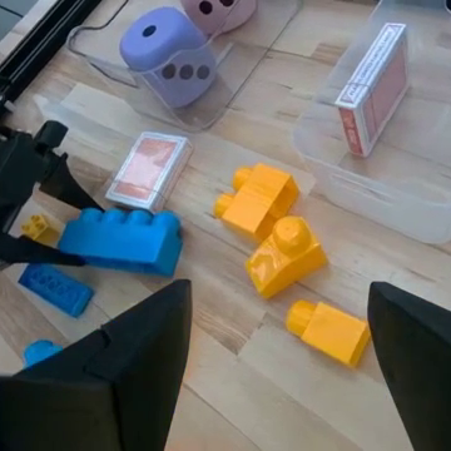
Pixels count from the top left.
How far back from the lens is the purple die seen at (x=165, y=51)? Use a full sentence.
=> The camera's distance to the purple die seen at (x=165, y=51) comes out to 42.3cm.
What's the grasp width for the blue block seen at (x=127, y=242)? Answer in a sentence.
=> The physical width of the blue block seen at (x=127, y=242) comes out to 6.1cm.
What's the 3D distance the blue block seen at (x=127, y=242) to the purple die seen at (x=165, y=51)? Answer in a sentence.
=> distance from the blue block seen at (x=127, y=242) to the purple die seen at (x=165, y=51) is roughly 20.2cm
